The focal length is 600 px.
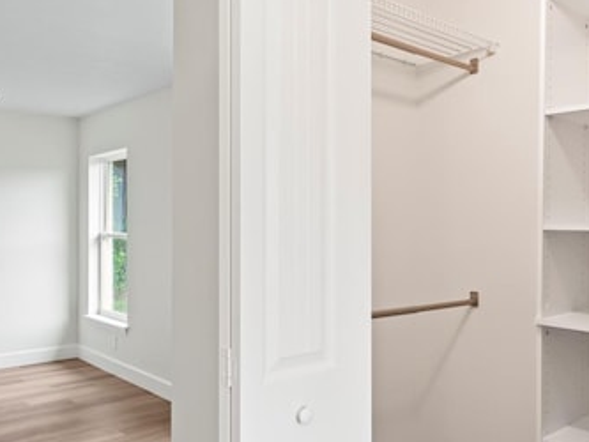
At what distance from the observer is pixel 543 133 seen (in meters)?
1.88

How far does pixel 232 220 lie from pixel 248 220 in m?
0.03

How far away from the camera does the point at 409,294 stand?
253 centimetres

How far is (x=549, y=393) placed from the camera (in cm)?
189

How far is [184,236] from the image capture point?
6.34 feet

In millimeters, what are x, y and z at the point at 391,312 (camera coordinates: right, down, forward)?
(354, 330, 2142)

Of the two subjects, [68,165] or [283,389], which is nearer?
[283,389]

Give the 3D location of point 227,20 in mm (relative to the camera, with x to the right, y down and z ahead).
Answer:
(-139, -422, 1273)

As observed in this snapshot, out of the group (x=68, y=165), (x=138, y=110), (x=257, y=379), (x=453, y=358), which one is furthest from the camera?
(x=68, y=165)

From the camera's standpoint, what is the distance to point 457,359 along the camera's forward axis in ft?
8.19

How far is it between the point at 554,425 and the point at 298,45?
1.47 metres

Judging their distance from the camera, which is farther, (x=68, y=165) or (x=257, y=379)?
(x=68, y=165)

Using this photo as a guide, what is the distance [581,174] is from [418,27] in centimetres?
85

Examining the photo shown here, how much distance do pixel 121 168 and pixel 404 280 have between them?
4.16 metres

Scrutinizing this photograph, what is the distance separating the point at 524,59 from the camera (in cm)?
227

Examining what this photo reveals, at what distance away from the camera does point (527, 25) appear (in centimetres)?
227

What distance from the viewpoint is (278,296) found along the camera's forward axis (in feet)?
4.33

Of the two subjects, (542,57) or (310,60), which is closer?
(310,60)

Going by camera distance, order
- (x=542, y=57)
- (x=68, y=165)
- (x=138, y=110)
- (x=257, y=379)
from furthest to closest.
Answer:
(x=68, y=165) > (x=138, y=110) > (x=542, y=57) > (x=257, y=379)

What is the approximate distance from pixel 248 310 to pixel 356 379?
1.31ft

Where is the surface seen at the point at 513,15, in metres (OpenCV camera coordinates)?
(0.87, -0.81, 2.32)

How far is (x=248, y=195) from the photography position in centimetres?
126

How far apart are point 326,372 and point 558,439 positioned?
3.03ft
